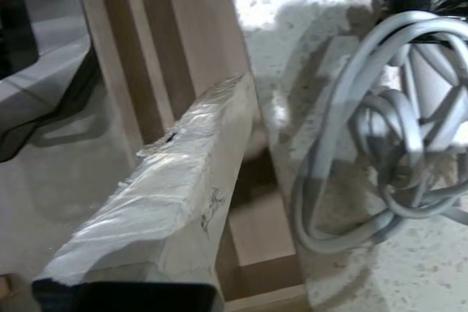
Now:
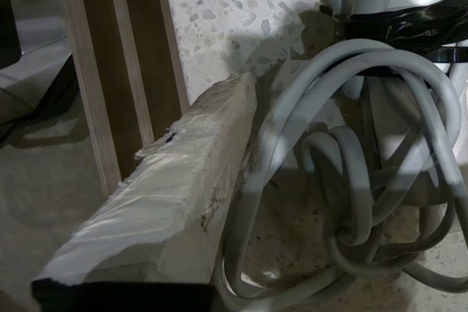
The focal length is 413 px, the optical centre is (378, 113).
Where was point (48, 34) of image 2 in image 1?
[64, 33]
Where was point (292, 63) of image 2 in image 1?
[340, 39]
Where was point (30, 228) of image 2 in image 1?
[55, 223]
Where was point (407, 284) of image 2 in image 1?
[446, 227]
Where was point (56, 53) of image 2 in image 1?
[74, 52]
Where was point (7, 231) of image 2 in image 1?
[35, 227]
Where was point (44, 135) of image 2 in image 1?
[62, 133]
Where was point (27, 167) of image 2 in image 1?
[49, 165]
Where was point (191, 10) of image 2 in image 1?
out of view
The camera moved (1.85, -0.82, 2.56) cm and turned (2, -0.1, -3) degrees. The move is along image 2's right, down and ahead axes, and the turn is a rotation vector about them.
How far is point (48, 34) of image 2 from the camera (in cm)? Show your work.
Same point in image 1: (64, 33)
Lens distortion: small
Corrected for the turn = (64, 33) rotated by (-2, 0.1, 3) degrees = (71, 32)
Shift in x = 71 - 48 = 23 px
Pixels from centre = 71 - 378 = -307 px
Depth = (focal length · move right - pixels from centre · move ahead) / shift = (413 · 1.85 - (-307) · 2.56) / 23 = (764.05 - (-785.92)) / 23 = 1549.97 / 23 = 67.4 cm
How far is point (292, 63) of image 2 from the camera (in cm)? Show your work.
Same point in image 1: (340, 39)
Lens distortion: small
Corrected for the turn = (340, 39) rotated by (-2, 0.1, 3) degrees = (344, 52)
Shift in x = 344 - 292 = 52 px
Pixels from centre = 344 - 378 = -34 px
Depth = (focal length · move right - pixels from centre · move ahead) / shift = (413 · 1.85 - (-34) · 2.56) / 52 = (764.05 - (-87.04)) / 52 = 851.09 / 52 = 16.4 cm
